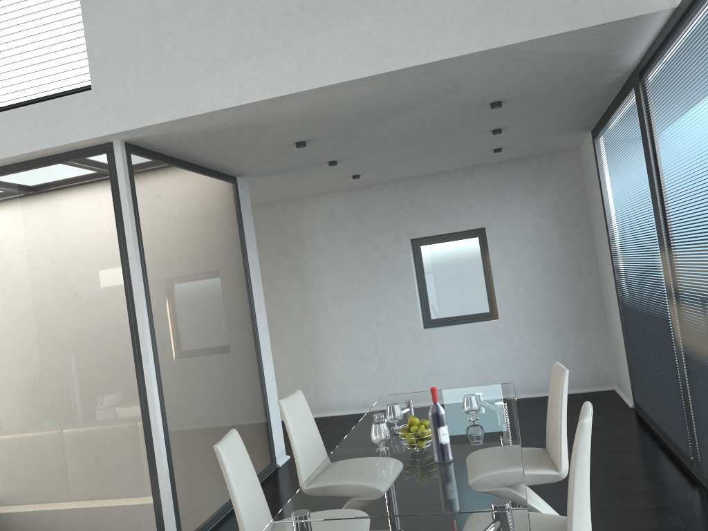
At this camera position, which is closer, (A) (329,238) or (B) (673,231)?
(B) (673,231)

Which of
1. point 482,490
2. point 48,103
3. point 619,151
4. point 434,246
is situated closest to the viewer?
point 482,490

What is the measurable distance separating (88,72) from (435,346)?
4.75 m

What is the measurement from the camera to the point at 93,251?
4.01 meters

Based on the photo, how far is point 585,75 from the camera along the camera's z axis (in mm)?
4007

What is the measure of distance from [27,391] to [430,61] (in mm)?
3366

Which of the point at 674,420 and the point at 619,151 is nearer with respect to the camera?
the point at 674,420

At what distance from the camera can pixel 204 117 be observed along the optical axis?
12.2 feet

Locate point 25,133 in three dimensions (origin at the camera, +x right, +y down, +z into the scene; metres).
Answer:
(-2.11, -0.85, 3.94)

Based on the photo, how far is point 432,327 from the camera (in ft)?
24.4

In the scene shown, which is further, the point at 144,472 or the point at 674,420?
the point at 674,420

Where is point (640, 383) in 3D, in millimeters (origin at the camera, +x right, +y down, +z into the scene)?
(2524, 1038, 5400)

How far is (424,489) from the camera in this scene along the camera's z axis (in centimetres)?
239

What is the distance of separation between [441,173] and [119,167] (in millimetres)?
4144

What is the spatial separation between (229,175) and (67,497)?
2.88 meters

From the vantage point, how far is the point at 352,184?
7067 millimetres

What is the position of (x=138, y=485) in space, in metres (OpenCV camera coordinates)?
(-1.38, 1.41, 3.94)

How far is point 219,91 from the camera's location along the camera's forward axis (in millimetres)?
3624

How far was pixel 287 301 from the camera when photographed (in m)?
7.65

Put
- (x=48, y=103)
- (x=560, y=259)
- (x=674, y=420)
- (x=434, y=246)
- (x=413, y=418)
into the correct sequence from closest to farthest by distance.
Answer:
1. (x=413, y=418)
2. (x=48, y=103)
3. (x=674, y=420)
4. (x=560, y=259)
5. (x=434, y=246)

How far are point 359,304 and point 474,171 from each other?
207 centimetres

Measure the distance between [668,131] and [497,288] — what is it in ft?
11.9

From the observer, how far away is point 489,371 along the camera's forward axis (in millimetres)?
7082
